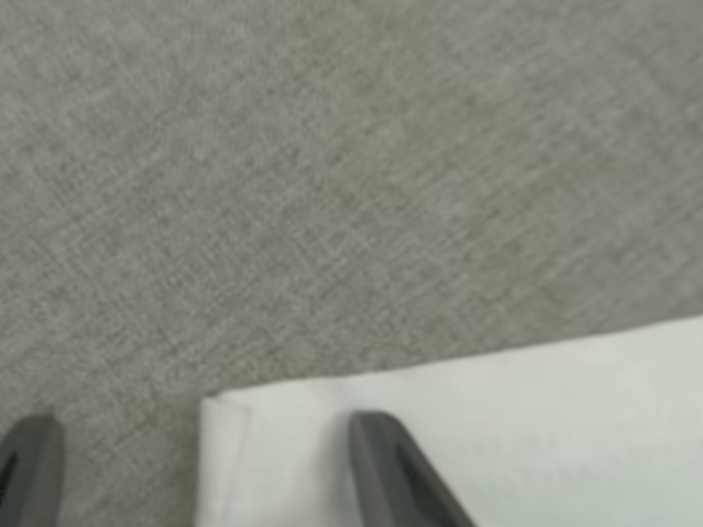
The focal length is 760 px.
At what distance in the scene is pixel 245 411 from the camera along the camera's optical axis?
96 mm

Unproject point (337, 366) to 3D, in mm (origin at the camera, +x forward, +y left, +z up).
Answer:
(101, 2, -14)

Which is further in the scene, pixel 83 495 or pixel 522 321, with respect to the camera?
pixel 522 321

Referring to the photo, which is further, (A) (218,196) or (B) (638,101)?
(B) (638,101)

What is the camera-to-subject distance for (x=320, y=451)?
9.7 centimetres

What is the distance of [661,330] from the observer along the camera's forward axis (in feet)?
0.374

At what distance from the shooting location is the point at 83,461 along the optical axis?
0.289ft

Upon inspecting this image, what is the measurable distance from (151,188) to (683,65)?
8.5cm

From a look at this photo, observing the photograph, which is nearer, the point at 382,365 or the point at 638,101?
the point at 382,365

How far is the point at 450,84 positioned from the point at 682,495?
0.218 ft

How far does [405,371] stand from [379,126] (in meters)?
0.036

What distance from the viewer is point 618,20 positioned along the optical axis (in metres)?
0.132

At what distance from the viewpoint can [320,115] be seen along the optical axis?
114 mm

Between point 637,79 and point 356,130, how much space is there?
0.150 feet

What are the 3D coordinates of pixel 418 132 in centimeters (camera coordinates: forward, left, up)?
(11.6, -0.9, 1.8)

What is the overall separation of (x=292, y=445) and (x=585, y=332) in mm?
44

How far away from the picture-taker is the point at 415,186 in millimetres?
113

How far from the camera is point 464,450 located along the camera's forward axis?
101 mm

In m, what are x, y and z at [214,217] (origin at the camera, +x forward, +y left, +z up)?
(0.104, 0.019, 0.006)

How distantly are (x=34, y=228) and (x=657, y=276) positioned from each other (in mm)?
88

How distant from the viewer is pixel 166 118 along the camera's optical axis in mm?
110
